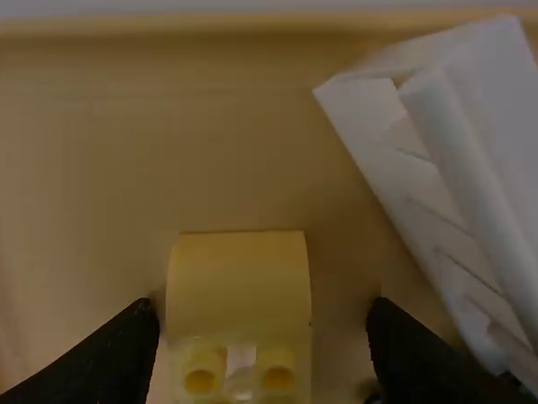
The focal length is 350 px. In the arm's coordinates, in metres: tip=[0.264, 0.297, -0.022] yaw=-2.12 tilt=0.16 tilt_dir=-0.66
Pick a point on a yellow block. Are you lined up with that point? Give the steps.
Yellow block: at (238, 282)
Going straight down, the gripper lands at: (261, 318)
Offset right in the picture ~ -0.005 m
Offset up in the picture ~ 0.018 m
Picture right, in the arm's axes = (cos(yaw), sin(yaw)) = (cos(-2.12), sin(-2.12)) = (-0.522, -0.853)
Picture up, in the arm's axes = (-sin(yaw), cos(yaw)) = (0.853, -0.522)
Move = offset right * picture right + offset up * picture up = -0.005 * (-0.522, -0.853) + 0.018 * (0.853, -0.522) = (0.018, -0.005) m
Target = tip + move = (0.264, 0.297) + (0.018, -0.005) = (0.282, 0.292) m
Distance to move = sqrt(0.018**2 + (-0.005)**2) = 0.019 m
Lined up (within 0.02 m)? 0.019 < 0.02, so yes
